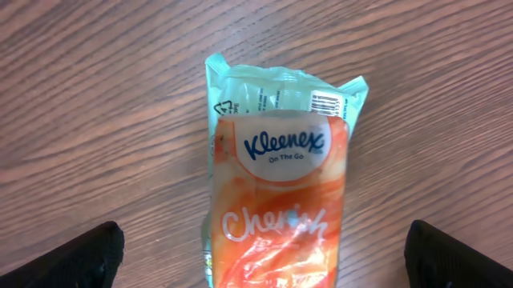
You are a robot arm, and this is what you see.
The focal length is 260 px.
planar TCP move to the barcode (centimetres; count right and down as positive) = 3.4, -3.6
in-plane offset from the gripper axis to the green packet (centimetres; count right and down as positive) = -0.2, -4.2
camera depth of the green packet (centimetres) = 12.0
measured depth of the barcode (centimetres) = 12.4
